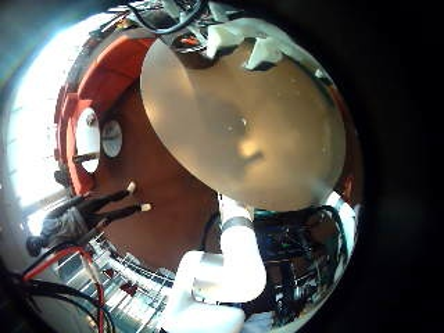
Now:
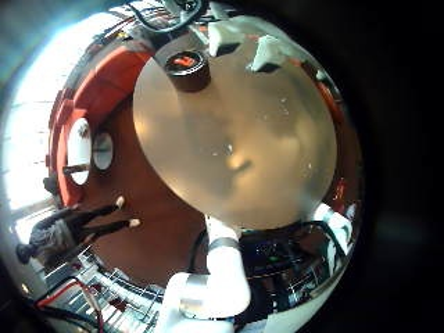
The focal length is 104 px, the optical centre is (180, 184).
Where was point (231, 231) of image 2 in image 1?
[244, 210]
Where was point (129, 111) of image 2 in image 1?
[136, 98]
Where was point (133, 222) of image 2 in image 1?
[145, 207]
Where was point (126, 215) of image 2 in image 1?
[138, 201]
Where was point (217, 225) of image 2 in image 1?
[230, 205]
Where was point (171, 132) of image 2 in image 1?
[182, 109]
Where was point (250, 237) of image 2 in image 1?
[262, 222]
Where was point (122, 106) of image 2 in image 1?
[128, 94]
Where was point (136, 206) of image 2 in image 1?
[147, 191]
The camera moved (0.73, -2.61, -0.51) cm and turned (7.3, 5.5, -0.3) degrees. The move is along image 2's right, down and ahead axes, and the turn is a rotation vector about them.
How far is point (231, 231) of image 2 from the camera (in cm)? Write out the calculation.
Match in image 1: (244, 210)
Lens distortion: too large to triangulate
Depth by eye ≈ 28.5 cm
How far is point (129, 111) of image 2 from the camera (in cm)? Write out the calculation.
Match in image 1: (136, 98)
Lens distortion: too large to triangulate
Depth by eye ≈ 112.8 cm
